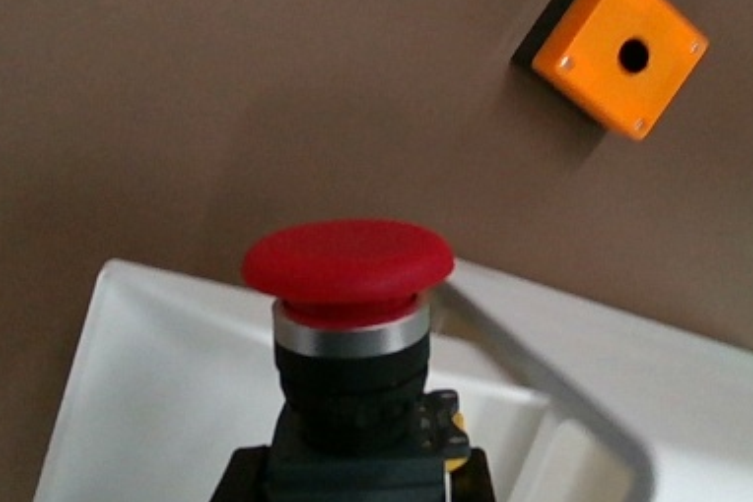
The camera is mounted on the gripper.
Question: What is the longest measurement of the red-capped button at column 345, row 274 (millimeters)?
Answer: 35mm

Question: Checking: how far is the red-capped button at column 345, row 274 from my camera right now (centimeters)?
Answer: 12.5cm

